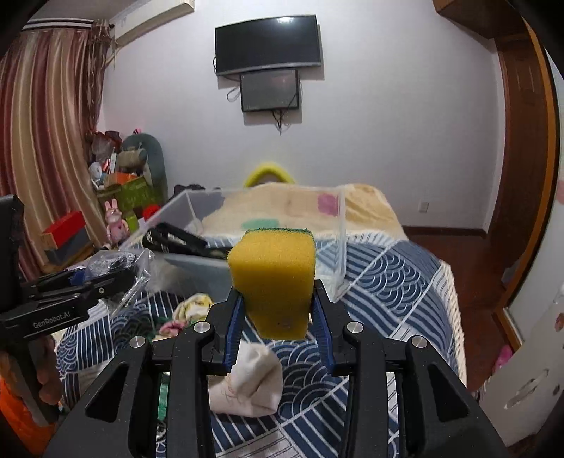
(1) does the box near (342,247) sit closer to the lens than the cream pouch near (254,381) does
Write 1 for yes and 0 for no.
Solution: 0
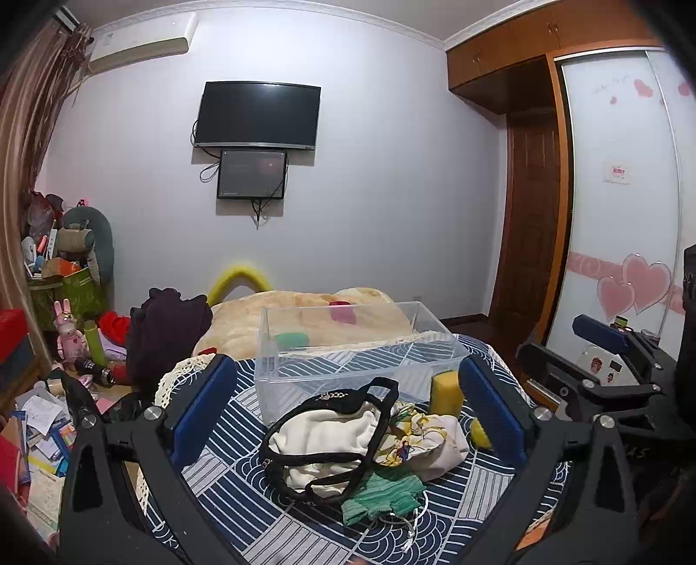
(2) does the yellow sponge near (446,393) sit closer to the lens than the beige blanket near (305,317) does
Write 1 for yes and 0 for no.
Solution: 1
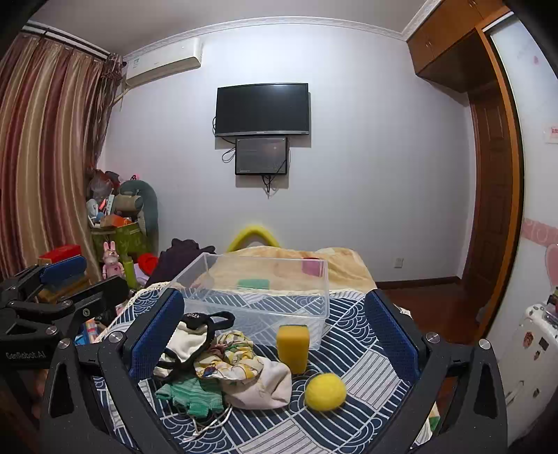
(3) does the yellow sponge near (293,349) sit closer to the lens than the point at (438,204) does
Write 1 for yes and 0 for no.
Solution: 1
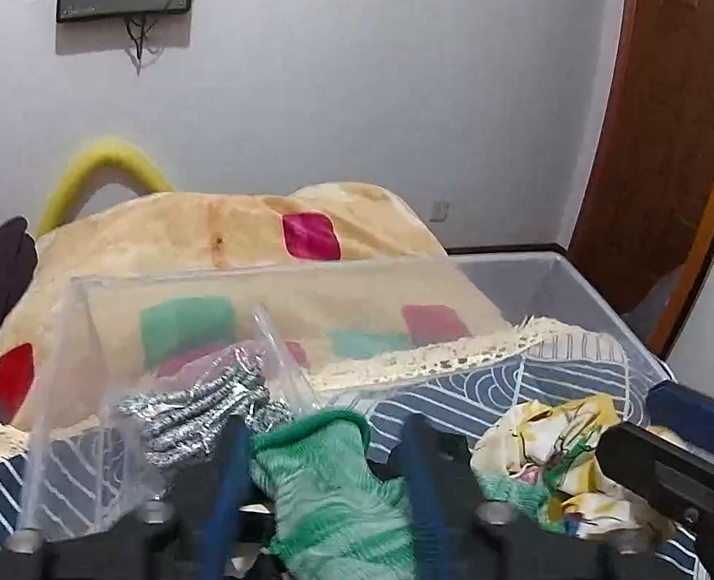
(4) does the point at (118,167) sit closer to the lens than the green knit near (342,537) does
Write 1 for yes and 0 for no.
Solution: 0
